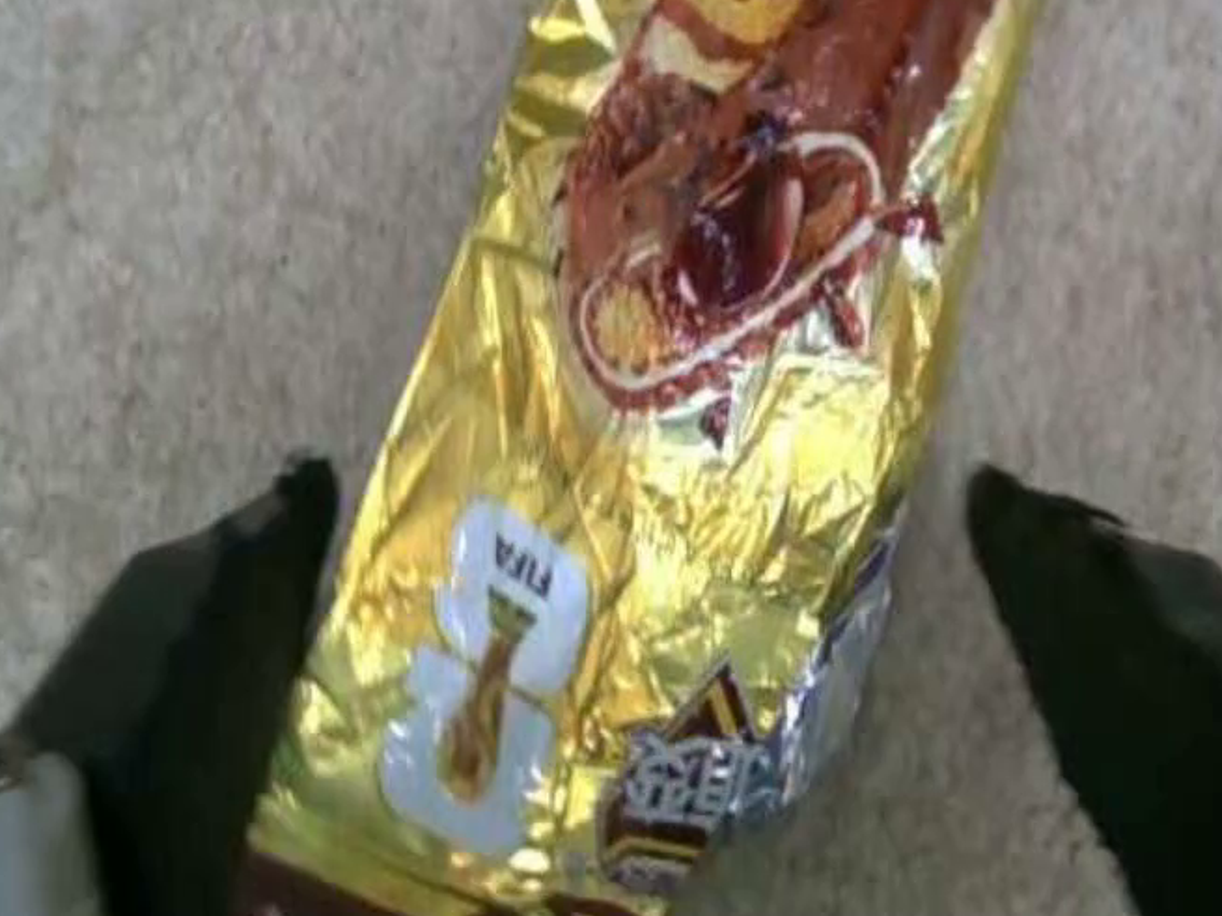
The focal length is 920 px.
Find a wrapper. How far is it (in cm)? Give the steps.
Position in the image: (661, 454)
Edges: (431, 319), (910, 486)
Size in the image = √((910 − 431)² + (486 − 319)²) = 507 px
Real size ≈ 6.5 cm
Depth = focal length × real size ÷ size in the image = 920 × 6.5 ÷ 507 = 11.8 cm
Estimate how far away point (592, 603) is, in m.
0.113
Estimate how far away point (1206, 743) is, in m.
0.087
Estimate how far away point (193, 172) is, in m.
0.144
